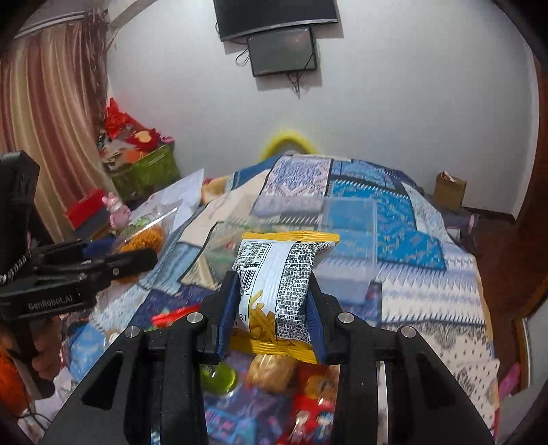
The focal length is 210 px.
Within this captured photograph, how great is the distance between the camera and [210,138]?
147.9cm

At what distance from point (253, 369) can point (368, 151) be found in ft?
4.52

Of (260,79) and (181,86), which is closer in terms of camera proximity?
(260,79)

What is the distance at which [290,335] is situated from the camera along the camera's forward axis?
0.305ft

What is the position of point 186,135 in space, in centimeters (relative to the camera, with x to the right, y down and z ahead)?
(-66.0, -74.5, 151.1)

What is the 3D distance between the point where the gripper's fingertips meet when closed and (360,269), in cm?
24.2

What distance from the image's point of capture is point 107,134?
139.9cm

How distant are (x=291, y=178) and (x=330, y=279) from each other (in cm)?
36.2

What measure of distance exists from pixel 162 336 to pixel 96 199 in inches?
48.36

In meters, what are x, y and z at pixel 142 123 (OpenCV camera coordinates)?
(-1.149, -0.954, 1.522)

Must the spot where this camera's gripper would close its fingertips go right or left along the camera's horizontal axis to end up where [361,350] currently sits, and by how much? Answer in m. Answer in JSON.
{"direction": "right", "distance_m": 0.030}

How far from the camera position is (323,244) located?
0.12 m

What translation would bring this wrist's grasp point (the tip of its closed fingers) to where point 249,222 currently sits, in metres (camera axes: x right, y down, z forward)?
(-0.042, -0.047, 0.350)

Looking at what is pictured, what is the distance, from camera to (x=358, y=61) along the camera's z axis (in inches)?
34.13

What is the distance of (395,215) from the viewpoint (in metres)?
0.42

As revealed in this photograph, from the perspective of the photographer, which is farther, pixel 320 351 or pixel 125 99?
pixel 125 99

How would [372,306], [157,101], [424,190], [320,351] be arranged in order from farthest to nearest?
[157,101] > [424,190] > [372,306] > [320,351]

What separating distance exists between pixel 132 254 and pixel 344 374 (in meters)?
0.15

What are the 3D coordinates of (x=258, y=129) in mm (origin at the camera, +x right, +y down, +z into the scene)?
(-66, -669, 1341)

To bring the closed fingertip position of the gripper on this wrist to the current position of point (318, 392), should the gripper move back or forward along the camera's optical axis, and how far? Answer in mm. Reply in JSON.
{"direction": "forward", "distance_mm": 37}

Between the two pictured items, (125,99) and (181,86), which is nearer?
(181,86)

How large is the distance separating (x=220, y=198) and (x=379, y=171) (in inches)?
20.11

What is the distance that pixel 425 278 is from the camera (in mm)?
277

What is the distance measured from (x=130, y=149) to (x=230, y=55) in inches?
37.94

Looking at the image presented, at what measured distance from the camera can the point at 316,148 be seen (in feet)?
4.31

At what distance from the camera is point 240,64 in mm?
1073

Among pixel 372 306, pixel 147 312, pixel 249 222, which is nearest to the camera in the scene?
pixel 372 306
